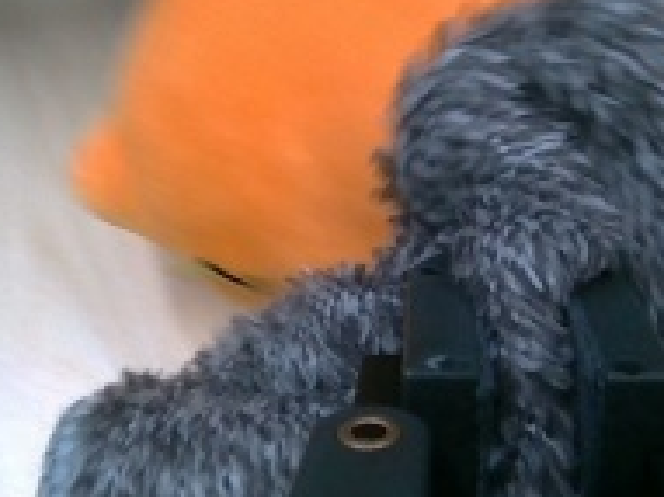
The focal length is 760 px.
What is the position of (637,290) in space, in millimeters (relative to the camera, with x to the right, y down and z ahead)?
(37, 5, 86)

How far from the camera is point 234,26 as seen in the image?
0.125 meters

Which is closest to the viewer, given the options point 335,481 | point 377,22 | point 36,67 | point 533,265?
point 335,481

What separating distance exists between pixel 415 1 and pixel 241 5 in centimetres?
3.0

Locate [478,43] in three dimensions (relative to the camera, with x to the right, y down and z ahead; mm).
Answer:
(19, -26, 94)

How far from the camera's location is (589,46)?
0.089m

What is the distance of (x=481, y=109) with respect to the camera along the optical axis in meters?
0.092

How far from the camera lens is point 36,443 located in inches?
6.98

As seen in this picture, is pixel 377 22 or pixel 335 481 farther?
pixel 377 22

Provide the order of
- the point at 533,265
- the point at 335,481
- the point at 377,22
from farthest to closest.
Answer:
the point at 377,22 > the point at 533,265 > the point at 335,481

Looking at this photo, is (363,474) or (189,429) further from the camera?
(189,429)

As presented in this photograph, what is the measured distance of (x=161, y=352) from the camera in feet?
0.617

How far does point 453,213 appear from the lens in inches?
3.62

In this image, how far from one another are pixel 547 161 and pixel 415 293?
0.075 feet

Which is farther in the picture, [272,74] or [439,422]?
[272,74]

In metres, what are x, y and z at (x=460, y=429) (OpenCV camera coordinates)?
(0.013, 0.018, 0.074)

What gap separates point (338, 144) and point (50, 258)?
0.124m

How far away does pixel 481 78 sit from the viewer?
9.3 centimetres

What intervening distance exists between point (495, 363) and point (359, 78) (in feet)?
0.162

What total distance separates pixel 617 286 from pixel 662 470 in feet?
0.080

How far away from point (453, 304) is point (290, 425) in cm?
2.5

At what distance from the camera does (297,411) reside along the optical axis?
0.093 m

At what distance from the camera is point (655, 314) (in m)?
0.088
